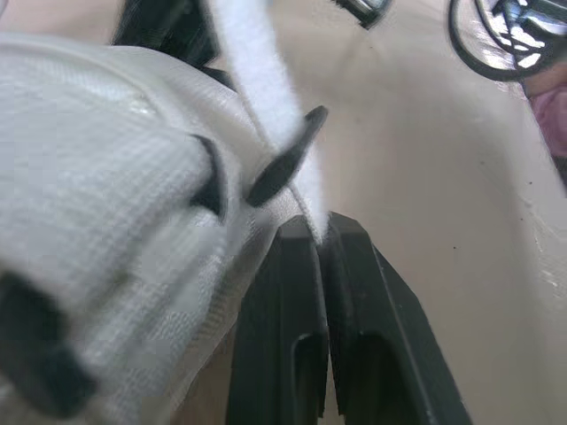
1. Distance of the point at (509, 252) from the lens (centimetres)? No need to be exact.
16 centimetres
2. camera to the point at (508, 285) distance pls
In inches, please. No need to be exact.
6 inches
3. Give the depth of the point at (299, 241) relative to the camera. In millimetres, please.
70 millimetres
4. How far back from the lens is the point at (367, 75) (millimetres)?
234 millimetres
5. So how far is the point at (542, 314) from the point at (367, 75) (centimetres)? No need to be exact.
17 centimetres
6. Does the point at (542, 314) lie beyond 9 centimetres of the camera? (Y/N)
Y
